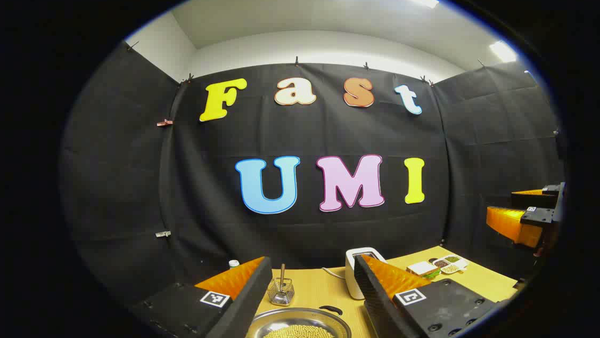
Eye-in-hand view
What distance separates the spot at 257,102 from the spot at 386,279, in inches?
Approximately 41.2 inches.
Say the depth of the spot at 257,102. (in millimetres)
Approximately 923 millimetres.
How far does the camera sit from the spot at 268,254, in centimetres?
Approximately 81.3 centimetres.
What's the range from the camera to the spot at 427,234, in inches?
Approximately 31.1 inches.
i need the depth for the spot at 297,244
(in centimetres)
Approximately 82.1 centimetres.
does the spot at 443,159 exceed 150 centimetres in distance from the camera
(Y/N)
N.
